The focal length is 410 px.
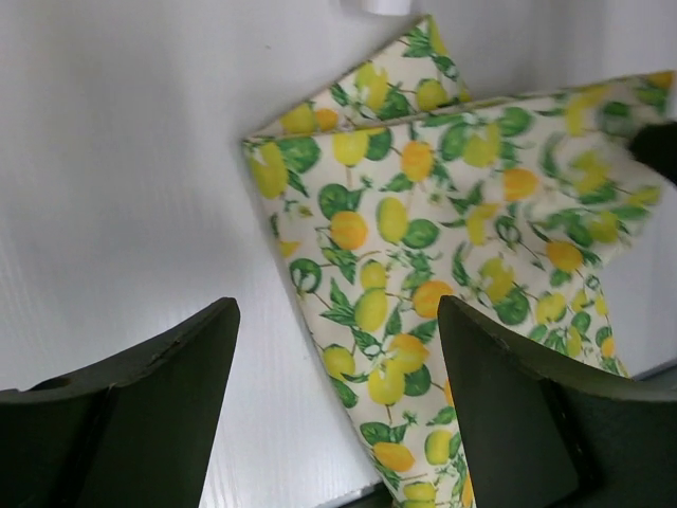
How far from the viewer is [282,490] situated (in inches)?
9.52

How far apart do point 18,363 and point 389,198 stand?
0.19 metres

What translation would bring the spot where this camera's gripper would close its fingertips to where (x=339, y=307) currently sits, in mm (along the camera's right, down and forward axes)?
(2, 11, 73)

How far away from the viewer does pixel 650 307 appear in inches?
14.66

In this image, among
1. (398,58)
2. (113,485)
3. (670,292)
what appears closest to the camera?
(113,485)

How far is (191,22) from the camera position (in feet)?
0.58

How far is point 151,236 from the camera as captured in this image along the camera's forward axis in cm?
18.7

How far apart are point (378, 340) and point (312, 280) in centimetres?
5.4

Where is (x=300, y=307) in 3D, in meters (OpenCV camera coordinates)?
(-0.020, 0.029, 0.222)

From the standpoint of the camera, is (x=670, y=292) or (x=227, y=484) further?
(x=670, y=292)

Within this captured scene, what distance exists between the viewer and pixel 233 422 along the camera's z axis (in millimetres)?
220

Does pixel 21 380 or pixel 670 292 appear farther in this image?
pixel 670 292

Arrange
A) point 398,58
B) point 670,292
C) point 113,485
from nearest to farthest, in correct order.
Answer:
point 113,485, point 398,58, point 670,292

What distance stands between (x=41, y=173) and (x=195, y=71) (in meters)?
0.08

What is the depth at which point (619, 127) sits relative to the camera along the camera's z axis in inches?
8.64

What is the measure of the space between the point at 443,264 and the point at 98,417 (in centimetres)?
20.3

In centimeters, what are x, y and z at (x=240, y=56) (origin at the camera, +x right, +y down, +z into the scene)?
(-4.5, -9.1, 18.9)

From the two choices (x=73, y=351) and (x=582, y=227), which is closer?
(x=73, y=351)

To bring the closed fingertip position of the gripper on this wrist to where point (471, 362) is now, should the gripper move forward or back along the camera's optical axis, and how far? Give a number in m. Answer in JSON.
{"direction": "back", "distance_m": 0.036}

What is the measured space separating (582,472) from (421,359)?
0.19 m

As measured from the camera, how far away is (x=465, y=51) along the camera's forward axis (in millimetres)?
239

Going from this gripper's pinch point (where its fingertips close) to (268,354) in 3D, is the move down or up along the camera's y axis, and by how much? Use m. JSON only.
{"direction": "down", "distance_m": 0.036}

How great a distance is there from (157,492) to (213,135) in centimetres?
15.0

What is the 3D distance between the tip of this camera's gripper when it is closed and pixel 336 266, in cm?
6.8

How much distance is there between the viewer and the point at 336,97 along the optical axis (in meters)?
0.21

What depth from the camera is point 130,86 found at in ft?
0.57

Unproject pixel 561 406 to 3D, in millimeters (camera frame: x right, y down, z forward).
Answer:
(37, 25, 67)
